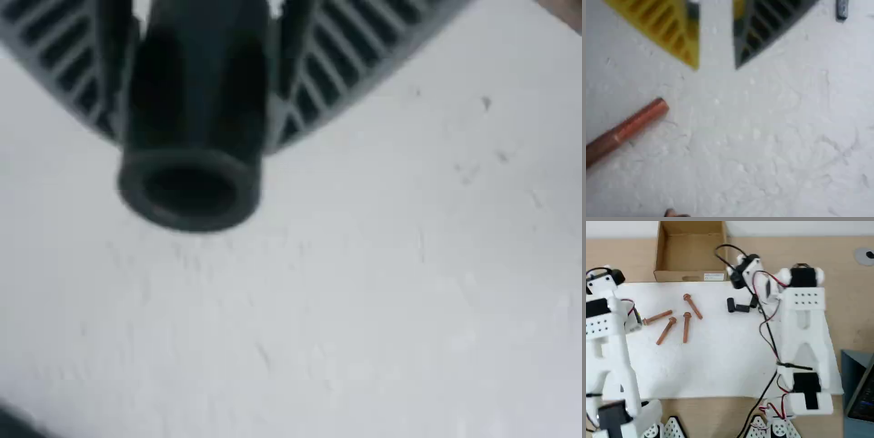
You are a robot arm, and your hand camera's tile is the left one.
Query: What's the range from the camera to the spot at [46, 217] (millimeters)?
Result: About 231 mm.
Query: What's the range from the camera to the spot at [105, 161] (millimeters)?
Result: About 227 mm.
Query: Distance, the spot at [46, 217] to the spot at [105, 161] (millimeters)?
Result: About 46 mm.
